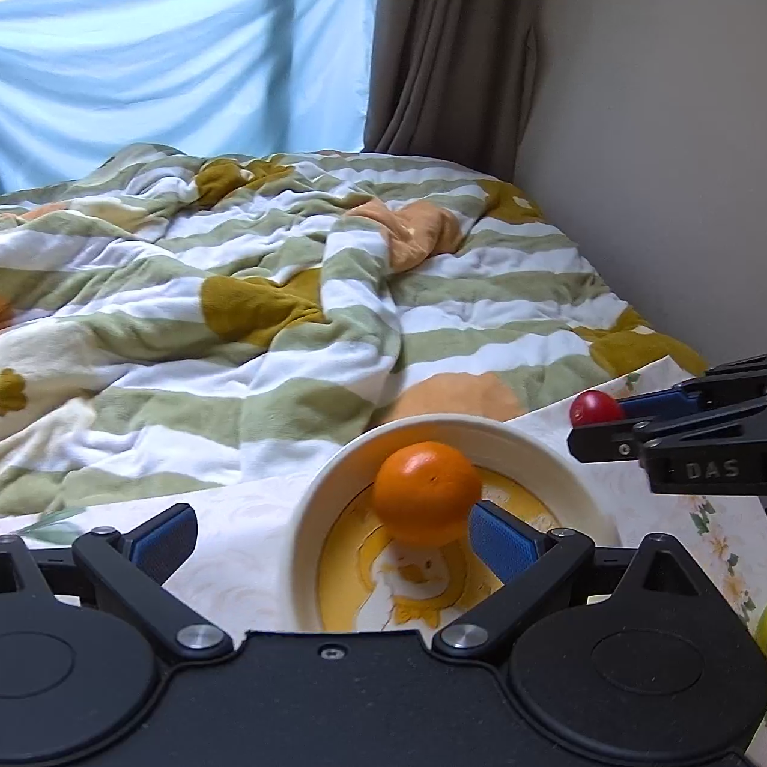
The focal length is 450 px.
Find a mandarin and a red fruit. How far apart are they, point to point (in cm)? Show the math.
Mandarin: pixel (427, 486), depth ≈ 21.7 cm
Red fruit: pixel (591, 407), depth ≈ 20.1 cm
Difference in the image plane ≈ 9.3 cm
Depth difference = 21.7 - 20.1 = 1.6 cm
Straight-line distance = sqrt(difference in the image plane^2 + depth difference^2) = sqrt(9.3^2 + 1.6^2) = 9.4 cm
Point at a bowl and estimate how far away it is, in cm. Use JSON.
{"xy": [498, 448], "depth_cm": 26.8}
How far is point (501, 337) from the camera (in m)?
0.618
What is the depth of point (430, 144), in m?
1.145
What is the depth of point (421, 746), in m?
0.041
